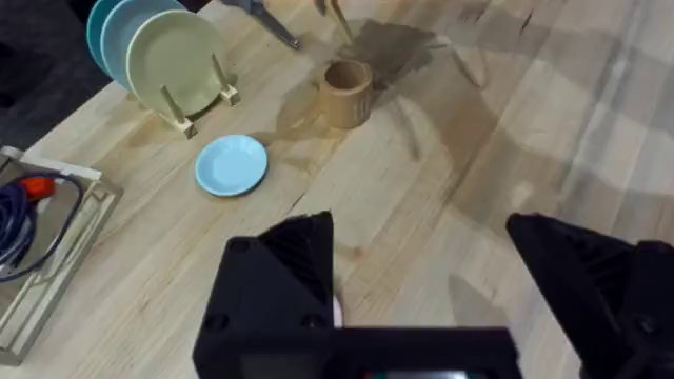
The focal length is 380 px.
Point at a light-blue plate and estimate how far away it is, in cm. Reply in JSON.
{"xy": [233, 165], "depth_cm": 43.0}
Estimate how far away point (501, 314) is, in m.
0.34
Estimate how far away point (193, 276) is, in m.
0.37
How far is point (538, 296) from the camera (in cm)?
34.9
